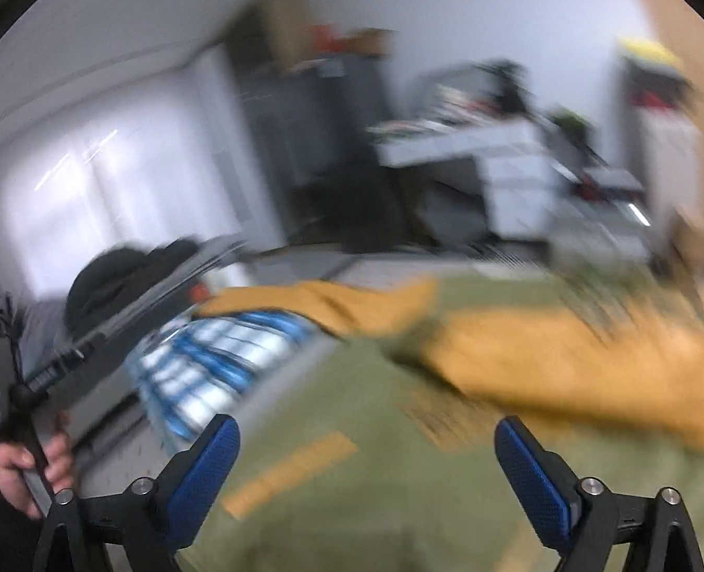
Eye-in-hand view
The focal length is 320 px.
Question: please estimate depth for the spot at pixel (x=229, y=168)
Measure in m. Roughly is fine. Answer in a sentence.
Answer: That's 2.7 meters.

Question: Give the depth of the spot at pixel (x=242, y=275) relative to the camera. Measure in m. Roughly is fine. Tell me briefly.
Answer: 1.2 meters or so.

Question: Depth estimate for the spot at pixel (x=156, y=132), please. Measure in m. Roughly is fine. Answer in a sentence.
Answer: The camera is 2.4 meters from the spot at pixel (x=156, y=132).

